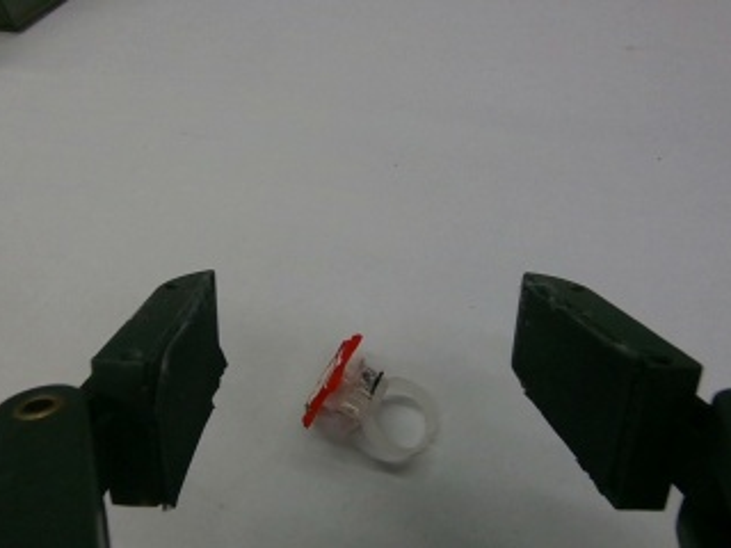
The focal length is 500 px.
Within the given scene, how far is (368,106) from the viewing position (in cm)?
23.9

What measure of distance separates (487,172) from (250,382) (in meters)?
0.127

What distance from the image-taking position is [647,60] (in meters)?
0.260

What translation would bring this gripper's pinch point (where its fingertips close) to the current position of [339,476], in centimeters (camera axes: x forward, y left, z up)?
(1.8, 0.6, -4.7)

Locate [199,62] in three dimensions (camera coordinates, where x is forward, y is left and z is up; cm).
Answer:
(27.0, 9.3, 11.8)

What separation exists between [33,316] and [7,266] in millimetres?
31

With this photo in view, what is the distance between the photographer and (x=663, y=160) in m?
0.211

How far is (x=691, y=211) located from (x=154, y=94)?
247 millimetres

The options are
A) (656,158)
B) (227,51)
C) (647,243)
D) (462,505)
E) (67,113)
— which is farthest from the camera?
(227,51)

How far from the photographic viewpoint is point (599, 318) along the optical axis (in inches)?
3.16

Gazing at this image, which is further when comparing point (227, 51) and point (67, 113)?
point (227, 51)

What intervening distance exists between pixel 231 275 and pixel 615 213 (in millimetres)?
143

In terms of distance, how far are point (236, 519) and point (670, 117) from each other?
0.777 ft

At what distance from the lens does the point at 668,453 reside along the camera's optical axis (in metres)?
0.071

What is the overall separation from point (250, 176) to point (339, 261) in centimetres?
6.2

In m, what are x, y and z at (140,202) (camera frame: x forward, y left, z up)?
(0.198, 0.093, 0.030)

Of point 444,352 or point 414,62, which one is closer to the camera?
point 444,352

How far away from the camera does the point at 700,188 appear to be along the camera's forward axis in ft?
0.657

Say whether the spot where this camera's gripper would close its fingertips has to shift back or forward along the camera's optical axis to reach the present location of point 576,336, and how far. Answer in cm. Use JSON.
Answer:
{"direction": "back", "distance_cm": 3.2}

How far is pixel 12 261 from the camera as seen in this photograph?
17.8 centimetres

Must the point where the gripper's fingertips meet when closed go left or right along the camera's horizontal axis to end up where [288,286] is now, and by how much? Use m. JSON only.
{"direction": "left", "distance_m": 0.026}

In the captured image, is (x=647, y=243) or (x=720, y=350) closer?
(x=720, y=350)

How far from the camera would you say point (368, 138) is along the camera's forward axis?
8.76 inches

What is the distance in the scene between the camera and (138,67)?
26.9cm

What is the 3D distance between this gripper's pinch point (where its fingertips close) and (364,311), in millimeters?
51

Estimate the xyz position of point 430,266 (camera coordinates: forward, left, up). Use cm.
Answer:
(17.6, -2.2, 0.3)

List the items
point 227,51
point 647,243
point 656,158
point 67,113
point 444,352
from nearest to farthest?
point 444,352
point 647,243
point 656,158
point 67,113
point 227,51
